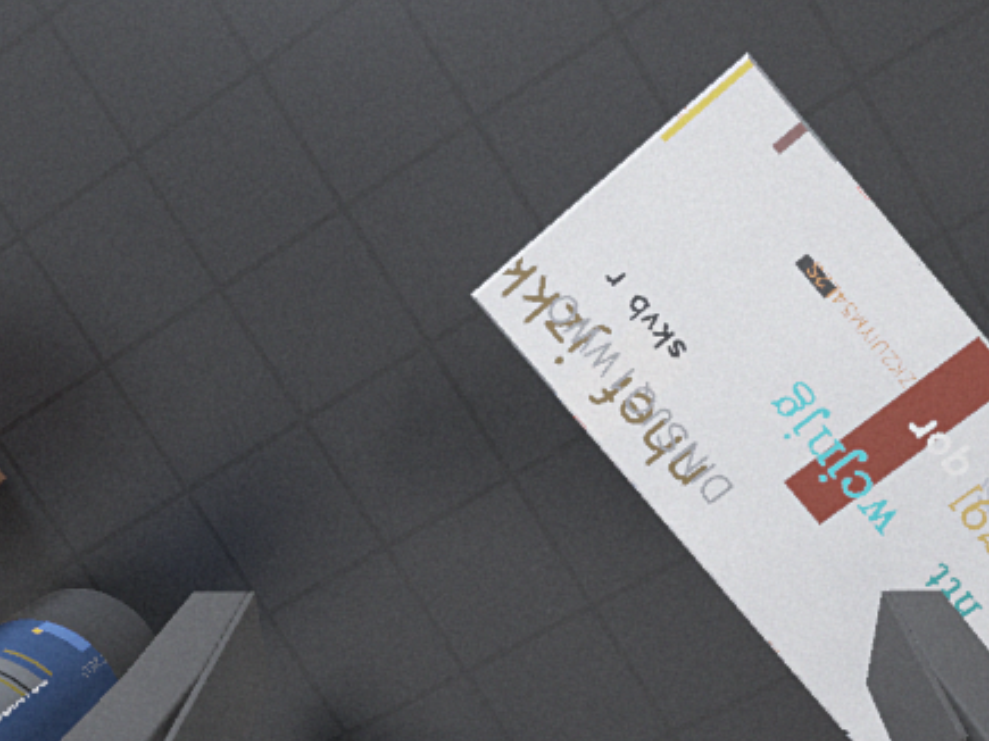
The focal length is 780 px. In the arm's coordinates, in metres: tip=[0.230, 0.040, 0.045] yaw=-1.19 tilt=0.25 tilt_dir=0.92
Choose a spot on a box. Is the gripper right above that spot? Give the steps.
Box: pixel (840, 428)
Going straight down, the gripper lands at: (596, 528)
Error right in the image ~ 0.048 m
Error up in the image ~ 0.034 m
Image right, in the arm's axes = (cos(yaw), sin(yaw)) = (cos(-1.19), sin(-1.19)) = (0.372, -0.928)
Image up, in the arm's axes = (-sin(yaw), cos(yaw)) = (0.928, 0.372)
Move = error right * image right + error up * image up = 0.048 * (0.372, -0.928) + 0.034 * (0.928, 0.372) = (0.049, -0.032) m
Target = tip + move = (0.230, 0.040) + (0.049, -0.032) = (0.279, 0.008) m
Distance to move = sqrt(0.049**2 + (-0.032)**2) = 0.059 m
Lined up (within 0.02 m)? 0.059 >= 0.02, so no
